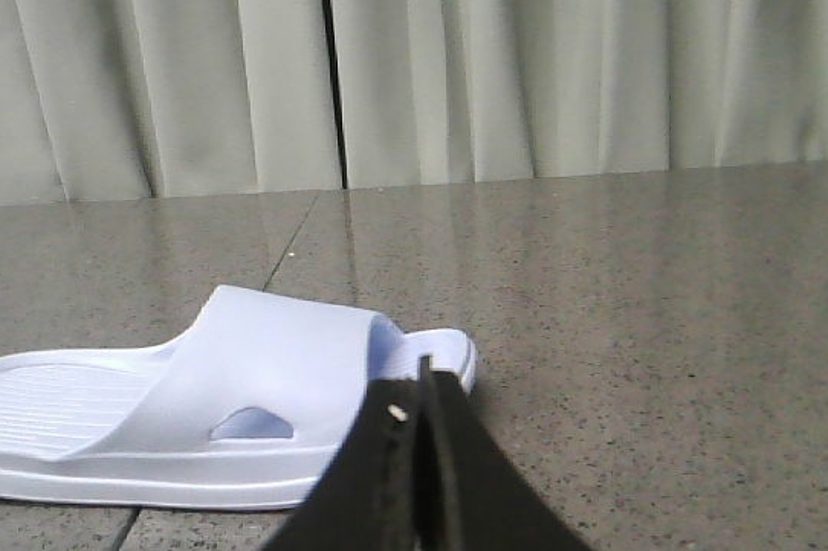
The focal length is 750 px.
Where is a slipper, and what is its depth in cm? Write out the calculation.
Pixel: (229, 414)
Opposite edges: (191, 507), (199, 315)
Size in pixels = √((199 − 191)² + (507 − 315)²) = 192 px
Physical size ≈ 7.7 cm
Distance = focal length × physical size / size in pixels = 750 × 7.7 / 192 = 30.1 cm
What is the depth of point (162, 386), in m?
0.288
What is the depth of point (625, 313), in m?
0.432
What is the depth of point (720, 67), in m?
0.722
